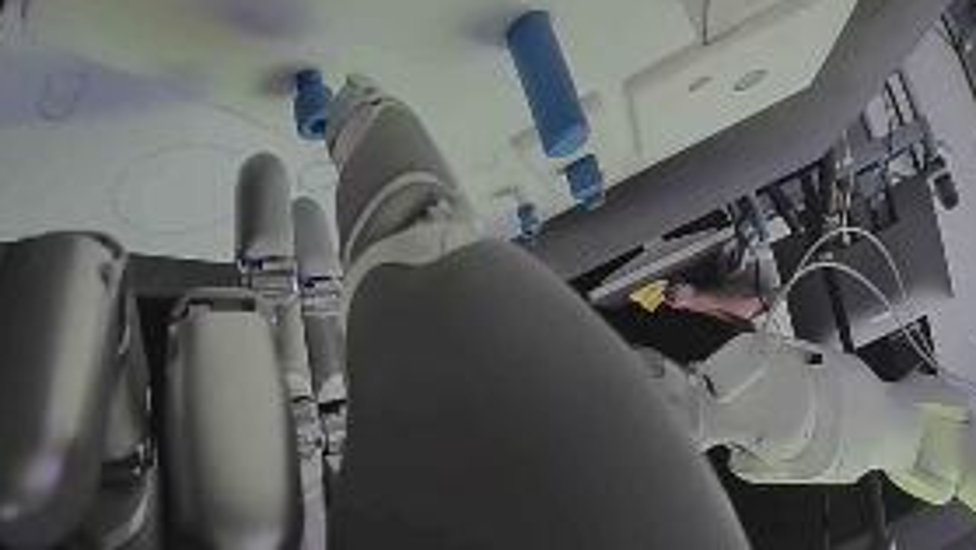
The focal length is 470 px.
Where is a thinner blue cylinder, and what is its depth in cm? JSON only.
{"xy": [533, 43], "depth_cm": 13.9}
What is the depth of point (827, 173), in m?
0.636
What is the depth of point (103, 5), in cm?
9.1
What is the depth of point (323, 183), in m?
0.213
